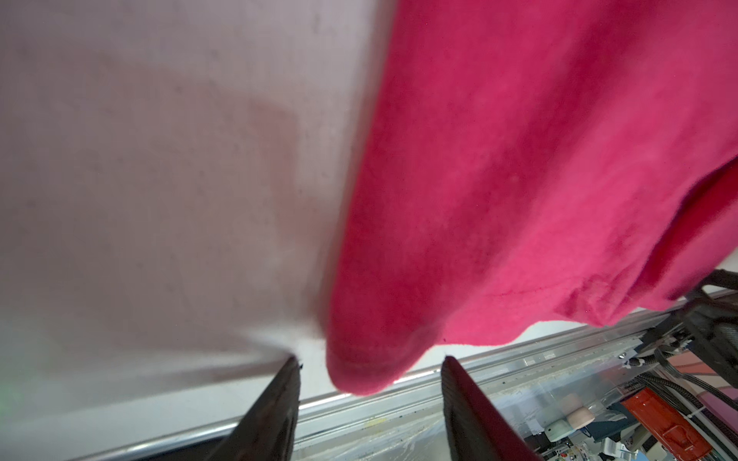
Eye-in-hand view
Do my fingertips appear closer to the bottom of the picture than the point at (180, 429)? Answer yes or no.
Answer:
No
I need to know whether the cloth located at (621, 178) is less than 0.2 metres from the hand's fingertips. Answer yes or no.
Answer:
Yes
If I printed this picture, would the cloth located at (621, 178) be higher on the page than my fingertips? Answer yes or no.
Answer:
Yes
